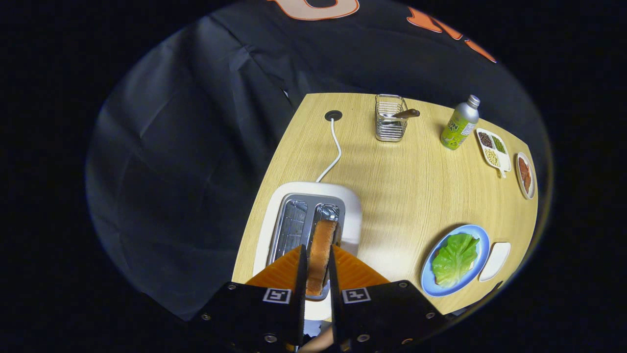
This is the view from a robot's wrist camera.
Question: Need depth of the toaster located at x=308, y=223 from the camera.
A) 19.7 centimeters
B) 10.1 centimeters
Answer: A

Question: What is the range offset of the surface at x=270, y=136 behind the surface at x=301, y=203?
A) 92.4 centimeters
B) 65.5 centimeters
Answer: B

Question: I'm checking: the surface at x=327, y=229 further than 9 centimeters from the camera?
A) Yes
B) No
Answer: A

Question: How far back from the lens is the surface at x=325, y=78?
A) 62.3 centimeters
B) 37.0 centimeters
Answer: A

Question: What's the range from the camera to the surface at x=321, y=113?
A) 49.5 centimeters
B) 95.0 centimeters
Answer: A

